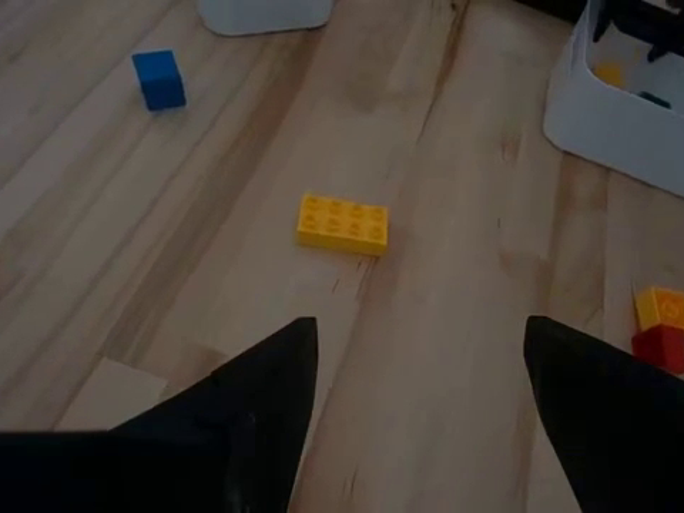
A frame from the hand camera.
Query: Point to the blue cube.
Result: (x=158, y=79)
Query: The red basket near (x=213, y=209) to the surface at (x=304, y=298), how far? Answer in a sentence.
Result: This image doesn't seem to have a red basket in it.
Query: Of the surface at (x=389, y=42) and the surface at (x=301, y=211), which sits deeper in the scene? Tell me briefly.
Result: the surface at (x=389, y=42)
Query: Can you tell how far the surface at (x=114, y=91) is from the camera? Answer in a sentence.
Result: It's 38.4 cm away.
